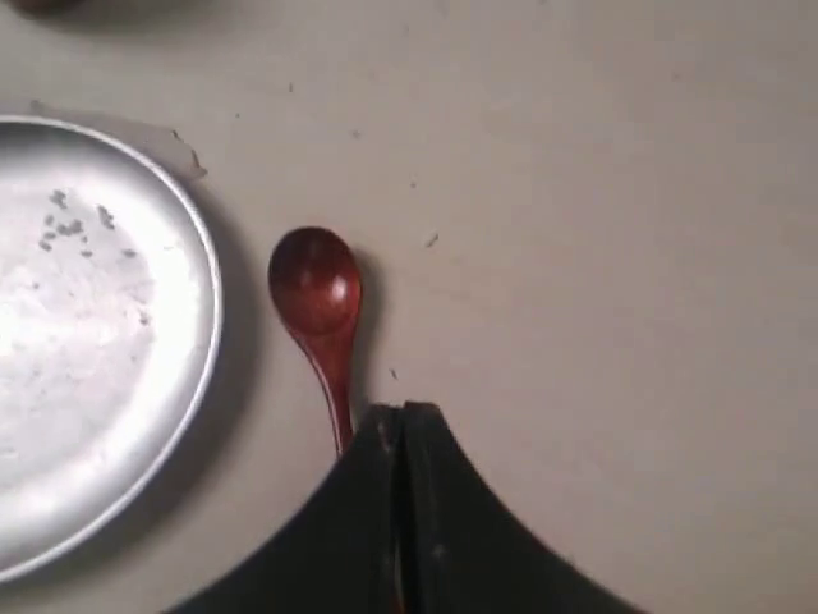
Is the steel plate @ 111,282 less than 20 inches from the gripper's fingertips?
a. Yes
b. No
a
I want to know the distance between the gripper fingertips and the spoon @ 313,275.
a. 3.0 inches
b. 1.4 inches
c. 6.4 inches
d. 0.7 inches
c
